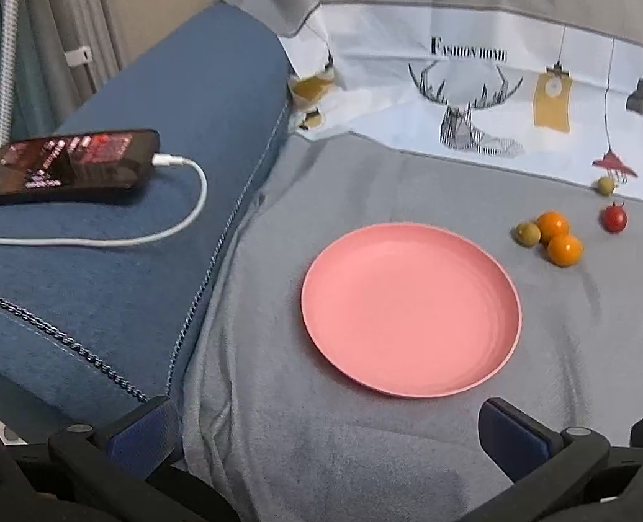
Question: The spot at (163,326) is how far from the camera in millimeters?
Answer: 333

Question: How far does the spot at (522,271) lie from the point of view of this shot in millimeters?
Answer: 465

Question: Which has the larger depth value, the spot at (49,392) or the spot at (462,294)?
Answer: spot at (462,294)

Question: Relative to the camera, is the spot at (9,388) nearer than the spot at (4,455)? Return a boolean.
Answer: False

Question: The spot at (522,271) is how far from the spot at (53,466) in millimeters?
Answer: 475

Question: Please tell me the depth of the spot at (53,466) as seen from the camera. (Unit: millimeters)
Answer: 79

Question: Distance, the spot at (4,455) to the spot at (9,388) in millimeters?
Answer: 208

